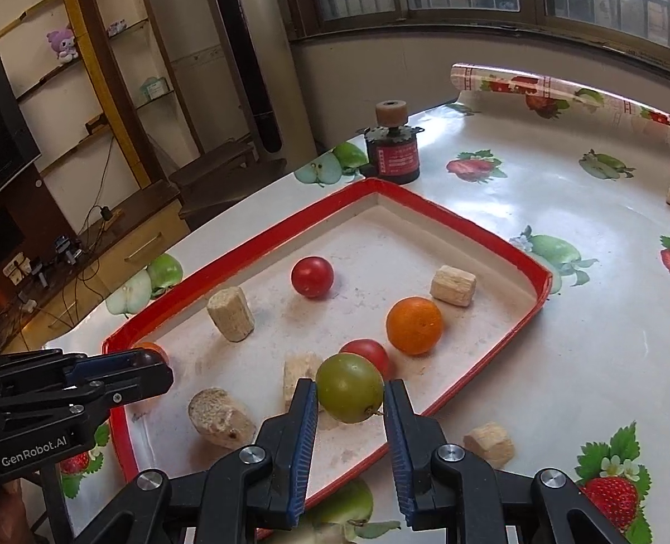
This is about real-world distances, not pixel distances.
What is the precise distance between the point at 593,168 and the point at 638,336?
0.274m

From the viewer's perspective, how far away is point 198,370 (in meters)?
0.236

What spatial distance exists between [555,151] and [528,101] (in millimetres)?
141

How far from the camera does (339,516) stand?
0.483 feet

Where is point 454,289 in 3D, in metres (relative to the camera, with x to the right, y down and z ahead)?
(0.079, 0.011, 0.217)

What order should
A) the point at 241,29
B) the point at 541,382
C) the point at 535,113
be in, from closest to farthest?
the point at 541,382, the point at 535,113, the point at 241,29

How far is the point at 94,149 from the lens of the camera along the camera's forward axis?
4.980ft

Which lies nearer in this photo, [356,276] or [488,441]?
[488,441]

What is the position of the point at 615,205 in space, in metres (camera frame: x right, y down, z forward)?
(0.304, -0.081, 0.279)

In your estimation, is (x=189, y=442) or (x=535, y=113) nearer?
(x=189, y=442)

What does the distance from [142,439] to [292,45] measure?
221.2 cm

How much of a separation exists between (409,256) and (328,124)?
200.1 centimetres

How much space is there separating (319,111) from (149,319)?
2056mm

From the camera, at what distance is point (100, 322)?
290 mm

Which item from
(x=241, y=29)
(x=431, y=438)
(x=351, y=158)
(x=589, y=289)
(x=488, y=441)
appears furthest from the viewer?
(x=241, y=29)

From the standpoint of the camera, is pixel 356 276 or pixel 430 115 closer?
pixel 356 276

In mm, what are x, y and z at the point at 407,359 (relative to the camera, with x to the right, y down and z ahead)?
(46, 55, 210)

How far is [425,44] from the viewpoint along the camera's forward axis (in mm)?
1228

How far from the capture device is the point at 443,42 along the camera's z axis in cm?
115.8

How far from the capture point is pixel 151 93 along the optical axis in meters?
1.529

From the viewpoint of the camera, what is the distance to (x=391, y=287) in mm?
258

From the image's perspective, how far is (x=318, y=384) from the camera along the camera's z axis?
123mm

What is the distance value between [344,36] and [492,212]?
168.7 cm
